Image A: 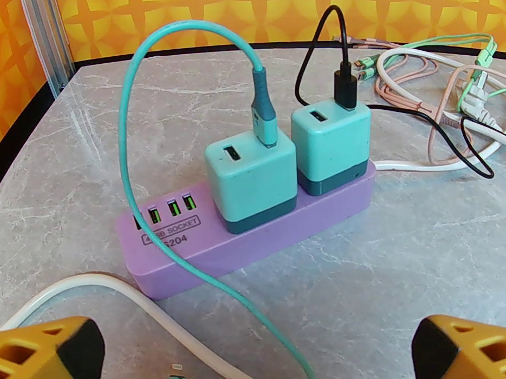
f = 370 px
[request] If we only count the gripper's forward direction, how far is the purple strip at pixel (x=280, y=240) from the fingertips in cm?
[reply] roughly 10.0 cm
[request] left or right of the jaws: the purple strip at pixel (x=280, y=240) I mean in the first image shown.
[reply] right
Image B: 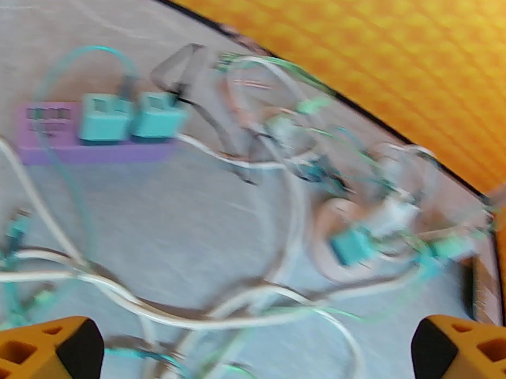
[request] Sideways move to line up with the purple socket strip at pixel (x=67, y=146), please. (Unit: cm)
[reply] left 14.1 cm
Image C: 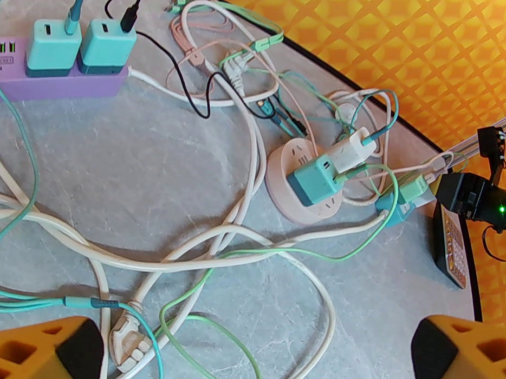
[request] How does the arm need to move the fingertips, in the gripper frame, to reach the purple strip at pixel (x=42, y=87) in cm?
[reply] left 15.9 cm, up 1.4 cm, forward 21.0 cm
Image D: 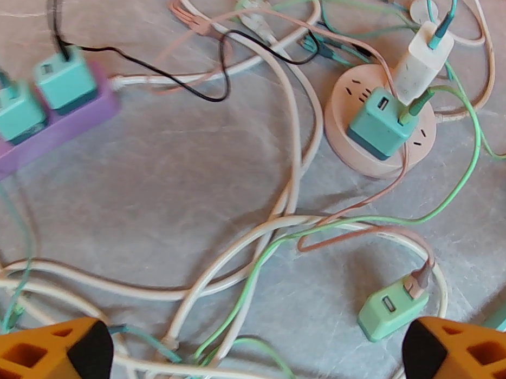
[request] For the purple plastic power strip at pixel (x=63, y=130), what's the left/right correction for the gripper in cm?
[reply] left 14.2 cm
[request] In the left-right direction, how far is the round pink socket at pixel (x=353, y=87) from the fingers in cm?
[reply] right 10.5 cm
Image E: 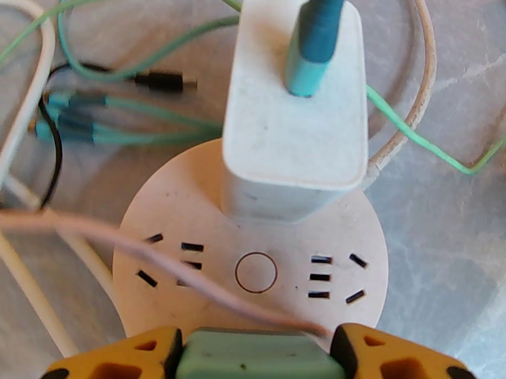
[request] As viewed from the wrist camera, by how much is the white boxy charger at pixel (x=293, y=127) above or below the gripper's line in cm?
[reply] up 5.3 cm
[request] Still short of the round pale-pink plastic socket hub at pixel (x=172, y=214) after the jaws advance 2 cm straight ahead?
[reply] yes
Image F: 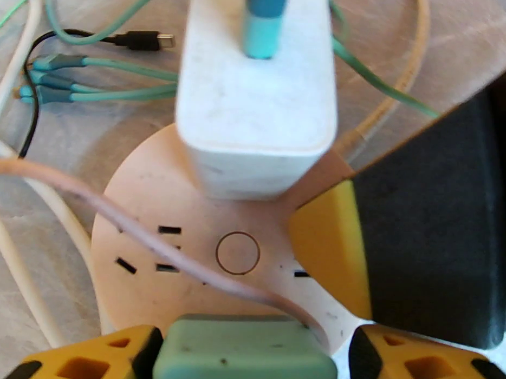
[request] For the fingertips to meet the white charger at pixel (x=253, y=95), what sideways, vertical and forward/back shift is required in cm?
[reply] right 0.6 cm, up 6.1 cm, forward 0.6 cm
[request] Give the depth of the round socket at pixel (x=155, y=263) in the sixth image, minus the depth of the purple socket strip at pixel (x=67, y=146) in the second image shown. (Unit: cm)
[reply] -17.1 cm
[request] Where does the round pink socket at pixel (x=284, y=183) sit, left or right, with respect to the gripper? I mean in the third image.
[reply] right
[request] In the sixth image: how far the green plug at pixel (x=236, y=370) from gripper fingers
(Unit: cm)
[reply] roughly 2.6 cm
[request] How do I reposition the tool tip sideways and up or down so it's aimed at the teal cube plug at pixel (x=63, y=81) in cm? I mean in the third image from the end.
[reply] left 12.4 cm, up 2.3 cm
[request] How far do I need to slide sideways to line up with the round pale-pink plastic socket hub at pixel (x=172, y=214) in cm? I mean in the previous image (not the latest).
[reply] left 1.9 cm
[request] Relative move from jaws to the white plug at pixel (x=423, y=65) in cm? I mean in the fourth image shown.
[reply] right 14.8 cm, up 3.2 cm, forward 18.6 cm
